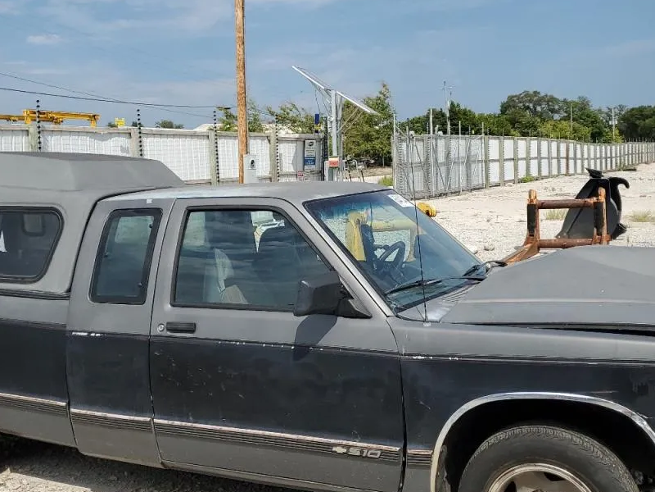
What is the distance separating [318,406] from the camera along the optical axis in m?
3.67

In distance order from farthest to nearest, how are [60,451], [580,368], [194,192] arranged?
[60,451] → [194,192] → [580,368]

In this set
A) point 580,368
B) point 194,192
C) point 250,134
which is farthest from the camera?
point 250,134

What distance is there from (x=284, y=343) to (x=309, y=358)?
14 cm

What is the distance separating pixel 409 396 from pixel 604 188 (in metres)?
6.68

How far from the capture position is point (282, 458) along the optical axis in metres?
3.78

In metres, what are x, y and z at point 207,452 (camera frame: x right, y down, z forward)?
(-0.58, 1.00, 3.95)

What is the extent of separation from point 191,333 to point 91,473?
1610 mm

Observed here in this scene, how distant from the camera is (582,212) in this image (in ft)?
33.3

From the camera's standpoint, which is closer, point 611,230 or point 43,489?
point 43,489

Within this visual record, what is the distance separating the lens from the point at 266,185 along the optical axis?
4.19m

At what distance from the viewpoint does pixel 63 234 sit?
4.39m

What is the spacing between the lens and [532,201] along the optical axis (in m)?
9.54

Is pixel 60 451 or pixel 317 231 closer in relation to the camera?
pixel 317 231

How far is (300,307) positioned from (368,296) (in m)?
0.35

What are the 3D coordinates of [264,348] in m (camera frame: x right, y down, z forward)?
(-0.29, 0.47, 3.75)

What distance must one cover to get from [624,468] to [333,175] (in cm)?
1562

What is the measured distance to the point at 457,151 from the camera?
1270 inches

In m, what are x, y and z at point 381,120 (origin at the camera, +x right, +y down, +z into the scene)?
(4.19, -9.66, 62.47)

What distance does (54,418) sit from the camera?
4.31 meters

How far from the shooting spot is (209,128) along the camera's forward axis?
1775 centimetres

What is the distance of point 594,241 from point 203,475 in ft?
20.1

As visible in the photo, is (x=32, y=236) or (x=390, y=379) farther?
(x=32, y=236)
